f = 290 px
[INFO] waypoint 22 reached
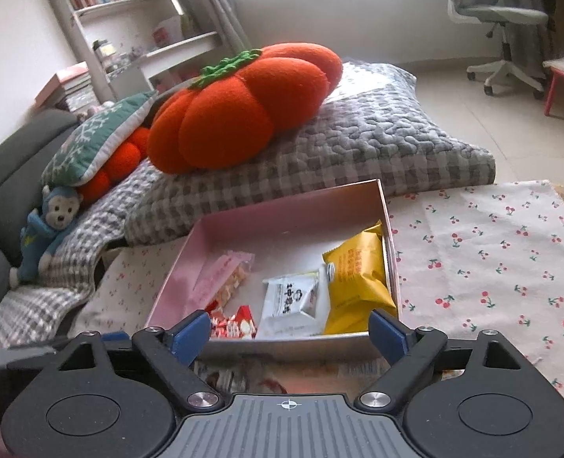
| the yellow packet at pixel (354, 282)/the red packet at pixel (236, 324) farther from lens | red packet |
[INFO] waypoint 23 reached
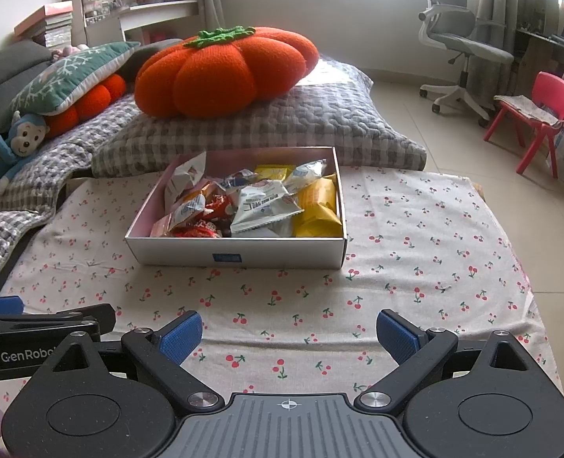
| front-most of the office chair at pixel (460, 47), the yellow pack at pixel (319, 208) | yellow pack |
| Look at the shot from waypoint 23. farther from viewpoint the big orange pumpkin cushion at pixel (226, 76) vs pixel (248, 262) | big orange pumpkin cushion at pixel (226, 76) |
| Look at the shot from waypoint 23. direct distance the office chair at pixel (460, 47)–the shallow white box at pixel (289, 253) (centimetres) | 167.3 |
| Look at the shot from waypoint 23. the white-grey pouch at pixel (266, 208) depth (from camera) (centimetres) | 32.1 |
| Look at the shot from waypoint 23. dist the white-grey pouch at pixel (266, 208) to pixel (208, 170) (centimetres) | 18.6 |
